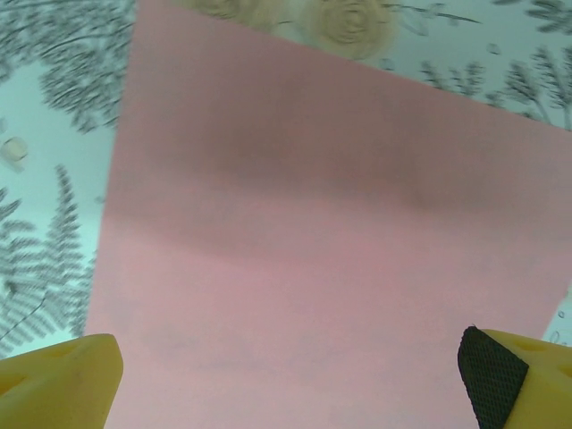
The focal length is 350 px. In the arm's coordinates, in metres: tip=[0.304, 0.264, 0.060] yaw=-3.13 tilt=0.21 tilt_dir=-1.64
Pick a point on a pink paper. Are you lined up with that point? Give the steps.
Pink paper: pixel (318, 214)
Going straight down, the gripper lands at: (289, 275)
Error right in the image ~ 0.011 m
Error up in the image ~ 0.026 m
Image right, in the arm's axes = (cos(yaw), sin(yaw)) = (cos(-3.13), sin(-3.13)) = (-1.000, -0.012)
Image up, in the arm's axes = (-sin(yaw), cos(yaw)) = (0.012, -1.000)
Move = error right * image right + error up * image up = 0.011 * (-1.000, -0.012) + 0.026 * (0.012, -1.000) = (-0.011, -0.026) m
Goal = tip + move = (0.304, 0.264) + (-0.011, -0.026) = (0.293, 0.238) m
Length of the move = sqrt((-0.011)**2 + (-0.026)**2) = 0.028 m
Lined up (within 0.02 m)? 0.028 >= 0.02, so no
